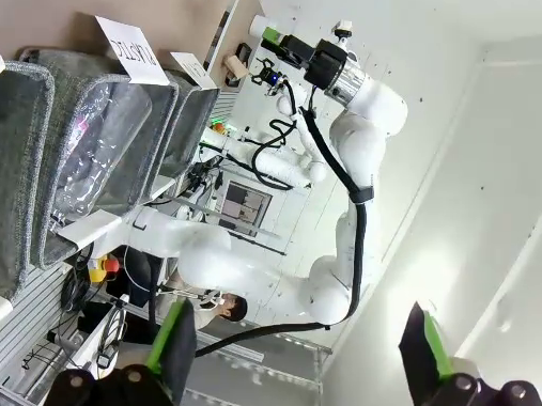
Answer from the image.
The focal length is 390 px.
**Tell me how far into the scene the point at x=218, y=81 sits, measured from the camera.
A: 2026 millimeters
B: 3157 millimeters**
A

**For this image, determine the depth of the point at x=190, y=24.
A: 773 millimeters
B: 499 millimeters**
A

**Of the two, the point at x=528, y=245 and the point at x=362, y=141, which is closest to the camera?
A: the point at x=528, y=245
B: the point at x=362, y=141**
B

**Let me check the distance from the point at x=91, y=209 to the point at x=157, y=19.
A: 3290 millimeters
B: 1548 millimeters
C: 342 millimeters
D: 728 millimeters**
C

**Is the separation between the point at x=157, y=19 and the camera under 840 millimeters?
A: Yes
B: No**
A

